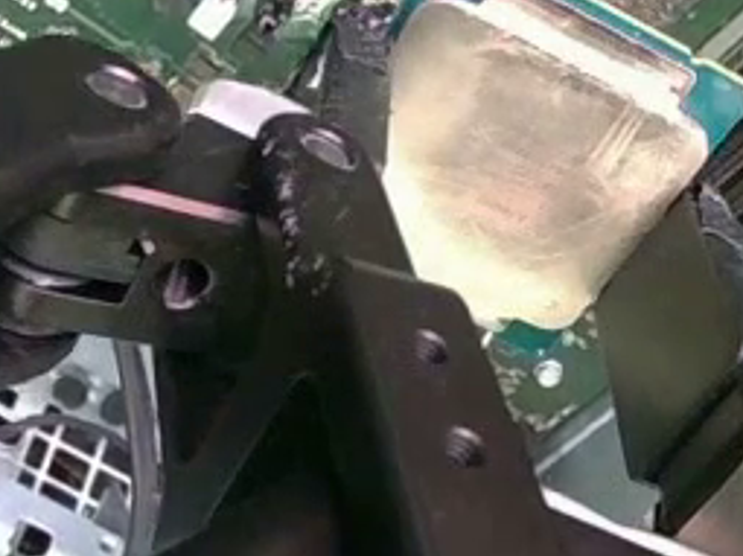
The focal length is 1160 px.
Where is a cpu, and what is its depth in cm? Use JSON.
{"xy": [534, 149], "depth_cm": 14.5}
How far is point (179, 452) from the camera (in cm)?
10.4
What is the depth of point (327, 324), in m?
0.088
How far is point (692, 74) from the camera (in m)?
0.142
